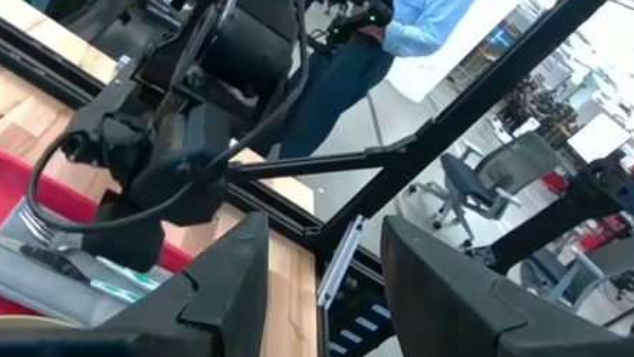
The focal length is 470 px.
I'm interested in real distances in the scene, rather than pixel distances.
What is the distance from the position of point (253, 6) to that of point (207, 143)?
122 mm

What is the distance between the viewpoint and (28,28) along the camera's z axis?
0.686 meters

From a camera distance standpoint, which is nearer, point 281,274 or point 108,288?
point 108,288

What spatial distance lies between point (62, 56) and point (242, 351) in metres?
0.738

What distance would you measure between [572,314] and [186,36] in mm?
581

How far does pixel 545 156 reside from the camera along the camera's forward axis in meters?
3.887

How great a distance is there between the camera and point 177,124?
1.108 ft

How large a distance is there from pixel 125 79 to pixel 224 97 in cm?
42.5

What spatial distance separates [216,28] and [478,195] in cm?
400.6

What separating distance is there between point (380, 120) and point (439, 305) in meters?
4.769

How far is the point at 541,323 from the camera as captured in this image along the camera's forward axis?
63mm

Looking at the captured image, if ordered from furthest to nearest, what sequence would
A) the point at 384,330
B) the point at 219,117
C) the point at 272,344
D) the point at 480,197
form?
the point at 480,197
the point at 384,330
the point at 272,344
the point at 219,117

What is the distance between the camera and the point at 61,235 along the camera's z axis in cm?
48.1

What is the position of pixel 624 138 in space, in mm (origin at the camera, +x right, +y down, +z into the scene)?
(2798, -365, 4374)

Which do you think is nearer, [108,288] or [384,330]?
[108,288]

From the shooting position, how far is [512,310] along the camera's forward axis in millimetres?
67

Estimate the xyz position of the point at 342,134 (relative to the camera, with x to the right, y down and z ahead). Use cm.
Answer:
(21.0, -37.1, 392.8)

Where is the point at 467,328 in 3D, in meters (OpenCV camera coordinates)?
(0.021, 0.021, 0.069)

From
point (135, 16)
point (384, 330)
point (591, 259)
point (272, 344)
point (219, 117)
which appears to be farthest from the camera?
point (591, 259)

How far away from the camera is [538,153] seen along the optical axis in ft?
12.963

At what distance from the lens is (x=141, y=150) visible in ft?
1.310

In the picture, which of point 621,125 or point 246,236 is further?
point 621,125

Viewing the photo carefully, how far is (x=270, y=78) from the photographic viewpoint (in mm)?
364
